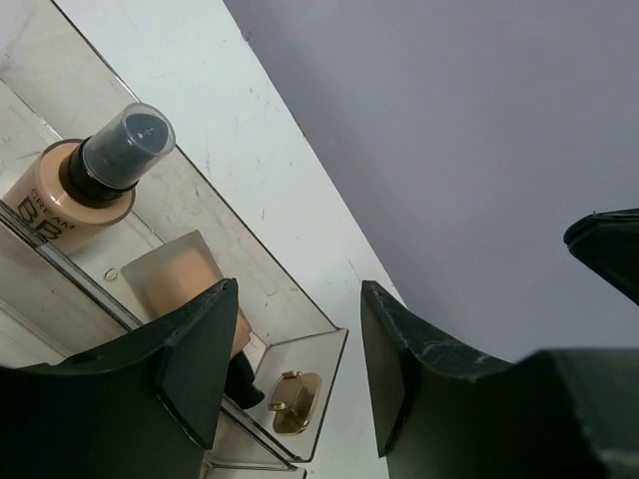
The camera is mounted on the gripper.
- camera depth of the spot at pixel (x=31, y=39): 7 in.
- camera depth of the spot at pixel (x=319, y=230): 14 in.
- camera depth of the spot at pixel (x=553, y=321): 19 in.
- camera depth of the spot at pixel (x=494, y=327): 20 in.
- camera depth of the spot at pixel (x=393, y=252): 19 in.
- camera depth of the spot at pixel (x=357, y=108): 16 in.
